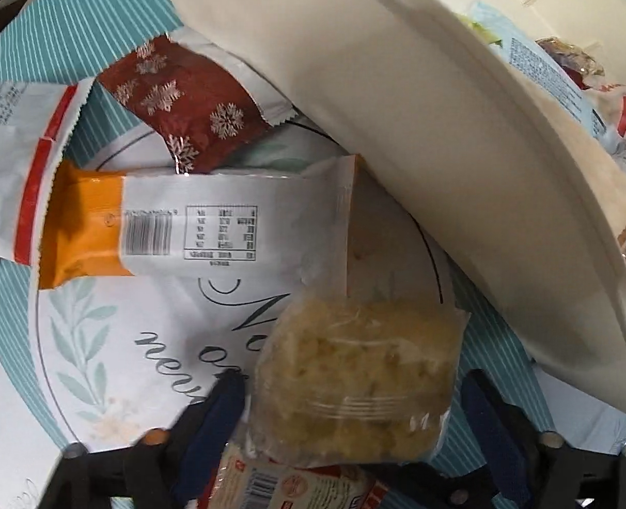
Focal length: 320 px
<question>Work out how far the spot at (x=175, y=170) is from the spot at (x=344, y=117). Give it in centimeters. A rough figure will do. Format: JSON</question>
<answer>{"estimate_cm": 6}</answer>
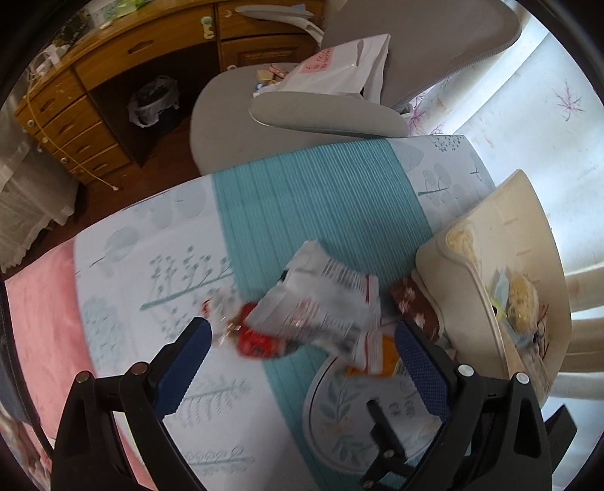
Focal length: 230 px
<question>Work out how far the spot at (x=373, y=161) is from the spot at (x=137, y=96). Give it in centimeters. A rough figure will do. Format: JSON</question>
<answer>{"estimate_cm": 124}</answer>
